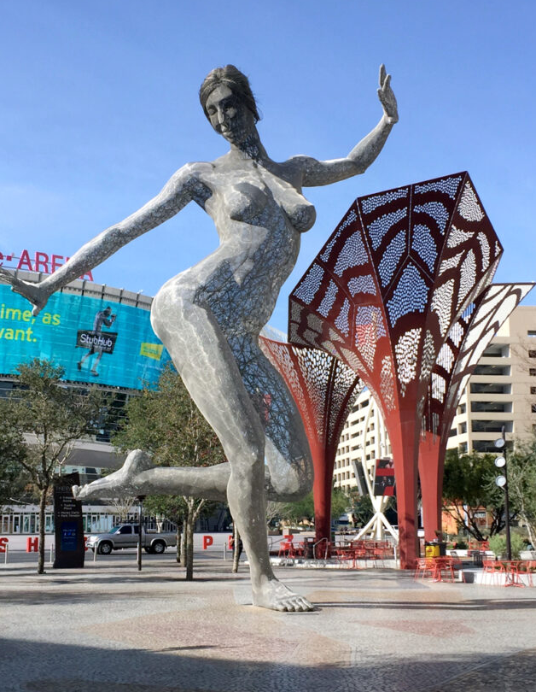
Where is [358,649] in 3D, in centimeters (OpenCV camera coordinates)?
(74, 249, 673)

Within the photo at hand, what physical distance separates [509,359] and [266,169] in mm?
69515

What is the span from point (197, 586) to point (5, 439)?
6583mm

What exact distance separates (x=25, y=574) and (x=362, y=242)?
1263 cm

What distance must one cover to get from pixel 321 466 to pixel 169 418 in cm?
1088

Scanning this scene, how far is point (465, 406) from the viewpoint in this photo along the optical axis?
74737 mm

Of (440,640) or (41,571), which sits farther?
(41,571)

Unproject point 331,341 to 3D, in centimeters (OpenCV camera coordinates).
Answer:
(193, -14, 2521)

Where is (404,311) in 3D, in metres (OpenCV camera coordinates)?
(3.79, -0.96, 23.22)

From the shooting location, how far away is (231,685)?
17.2ft

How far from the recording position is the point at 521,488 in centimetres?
2795

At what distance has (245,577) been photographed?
64.2ft

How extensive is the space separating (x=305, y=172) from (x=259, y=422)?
296cm

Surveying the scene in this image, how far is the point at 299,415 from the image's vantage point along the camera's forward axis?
889 cm

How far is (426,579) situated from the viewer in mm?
19159

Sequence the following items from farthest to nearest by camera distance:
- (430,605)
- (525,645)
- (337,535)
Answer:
(337,535) → (430,605) → (525,645)

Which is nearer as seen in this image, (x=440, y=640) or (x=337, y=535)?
(x=440, y=640)

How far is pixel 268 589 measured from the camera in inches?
346

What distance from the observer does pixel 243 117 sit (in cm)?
903

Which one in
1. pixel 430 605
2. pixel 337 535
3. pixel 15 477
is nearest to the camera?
pixel 430 605

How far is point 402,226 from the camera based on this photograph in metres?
22.3

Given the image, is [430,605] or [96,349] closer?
[430,605]

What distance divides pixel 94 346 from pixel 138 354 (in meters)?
4.08
